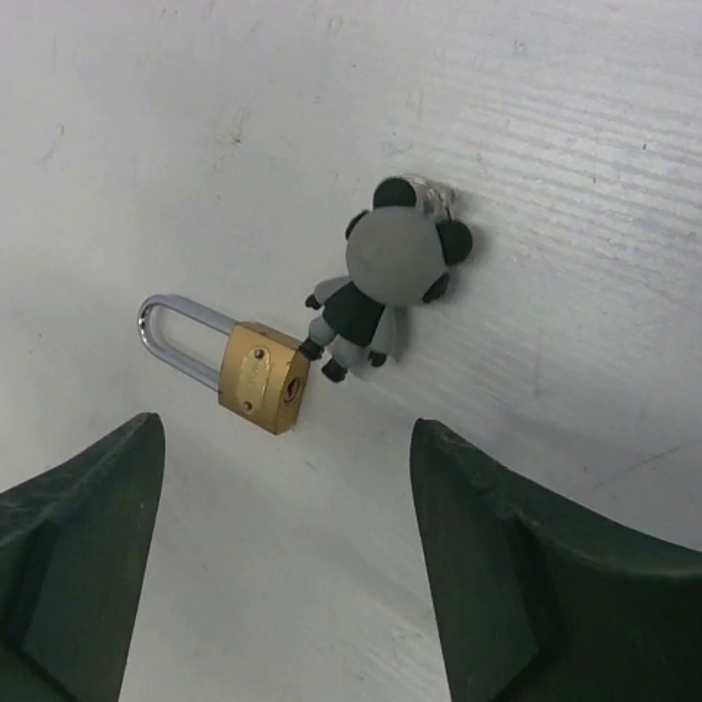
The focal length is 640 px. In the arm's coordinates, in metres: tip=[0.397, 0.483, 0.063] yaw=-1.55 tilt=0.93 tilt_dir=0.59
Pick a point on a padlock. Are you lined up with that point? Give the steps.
Padlock: pixel (258, 383)
Where the gripper would land, going straight down: (382, 394)
Offset right in the picture: about -0.039 m
Offset up in the picture: about 0.001 m
Picture right, in the arm's axes = (cos(yaw), sin(yaw)) = (cos(-1.55), sin(-1.55)) = (0.021, -1.000)
Picture up, in the arm's axes = (-sin(yaw), cos(yaw)) = (1.000, 0.021)
Move = offset right * picture right + offset up * picture up = -0.039 * (0.021, -1.000) + 0.001 * (1.000, 0.021) = (0.000, 0.039) m
New position = tip + move = (0.397, 0.483) + (0.000, 0.039) = (0.397, 0.522) m
Length of the move = sqrt(0.000^2 + 0.039^2) = 0.039 m
Lined up (within 0.02 m)? 0.039 >= 0.02, so no
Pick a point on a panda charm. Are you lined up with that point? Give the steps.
Panda charm: pixel (408, 240)
Where the gripper would land, going straight down: (382, 394)
Offset right in the picture: about 0.017 m
Offset up in the picture: about 0.045 m
Picture right, in the arm's axes = (cos(yaw), sin(yaw)) = (cos(-1.55), sin(-1.55)) = (0.021, -1.000)
Picture up, in the arm's axes = (-sin(yaw), cos(yaw)) = (1.000, 0.021)
Move = offset right * picture right + offset up * picture up = 0.017 * (0.021, -1.000) + 0.045 * (1.000, 0.021) = (0.045, -0.016) m
New position = tip + move = (0.397, 0.483) + (0.045, -0.016) = (0.442, 0.467) m
Length of the move = sqrt(0.045^2 + (-0.016)^2) = 0.048 m
Lined up (within 0.02 m)? 0.048 >= 0.02, so no
